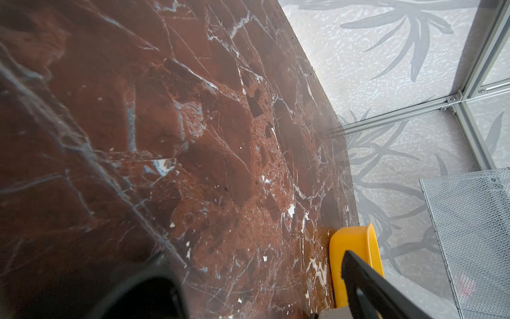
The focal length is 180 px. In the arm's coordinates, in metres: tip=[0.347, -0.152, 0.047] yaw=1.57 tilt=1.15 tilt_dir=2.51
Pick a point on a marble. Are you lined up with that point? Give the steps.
Marble: at (169, 120)
Spot straight below the gripper: (201, 256)
Offset right in the picture ≈ -0.036 m
Offset up in the picture ≈ 0.077 m
Picture right, in the arm's axes = (cos(yaw), sin(yaw)) = (cos(1.57), sin(1.57)) = (0.001, 1.000)
Picture up, in the arm's axes = (-sin(yaw), cos(yaw)) = (-1.000, 0.001)
Move = offset right × picture right + offset up × picture up = -0.036 × (0.001, 1.000) + 0.077 × (-1.000, 0.001) = (-0.077, -0.036) m
Goal = tip + move = (0.347, -0.152) + (-0.077, -0.036) = (0.270, -0.188) m
Length of the move = √((-0.077)² + (-0.036)²) = 0.085 m
Lined up (within 0.02 m)? 0.085 ≥ 0.02, so no
